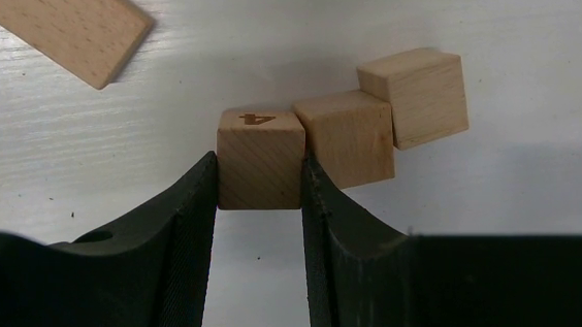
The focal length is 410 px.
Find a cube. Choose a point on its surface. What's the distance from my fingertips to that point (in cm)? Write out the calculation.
Where the fingertips would meet: at (259, 158), depth ≈ 14.9 cm
Cube: at (348, 125), depth ≈ 14.5 cm
Ahead = object depth - fingertip depth = 14.5 - 14.9 = -0.4 cm
Right of the fingertips ≈ 3.2 cm
Down from the fingertips ≈ -1.2 cm
Distance = √(ahead² + right² + down²) = √((-0.4)² + 3.2² + (-1.2)²) = 3.4 cm
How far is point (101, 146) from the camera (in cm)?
16.0
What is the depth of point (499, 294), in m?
0.031
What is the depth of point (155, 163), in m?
0.165
